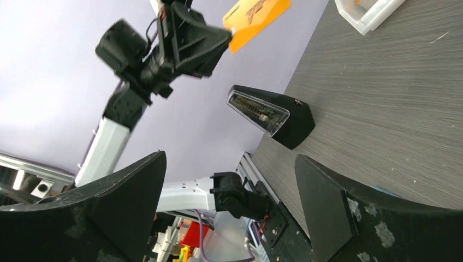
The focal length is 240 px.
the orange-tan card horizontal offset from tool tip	Right: 25 millimetres.
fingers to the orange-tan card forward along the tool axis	183 millimetres.
